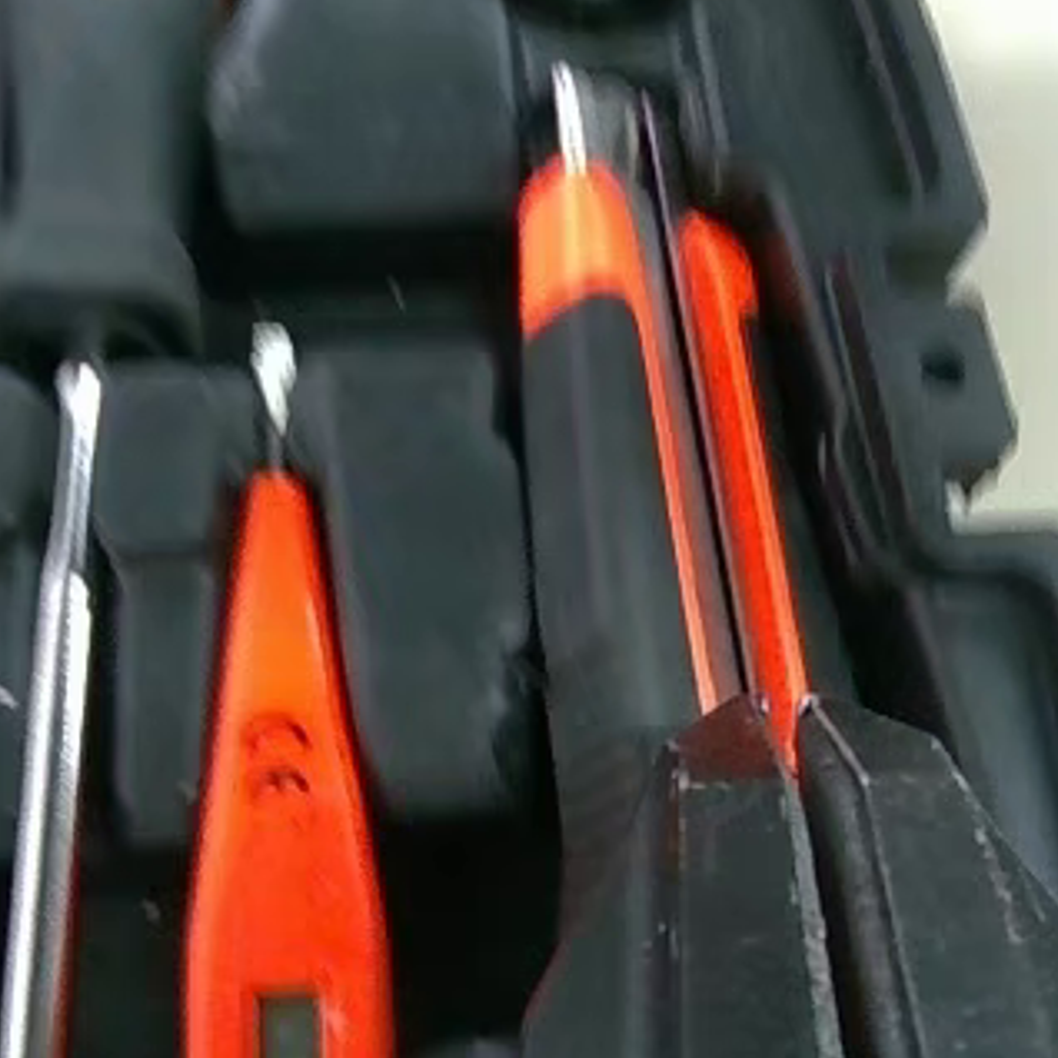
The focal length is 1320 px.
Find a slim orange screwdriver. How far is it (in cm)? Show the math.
Location: (284, 976)
Edge pixels: (196, 898), (379, 897)
Apparent span = √((379 - 196)² + (898 - 897)²) = 183 px
Physical span ≈ 1.5 cm
Distance = focal length · physical span / apparent span = 1320 · 1.5 / 183 = 10.8 cm
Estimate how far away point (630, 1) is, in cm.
16.4
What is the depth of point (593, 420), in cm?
13.0
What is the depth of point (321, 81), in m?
0.15
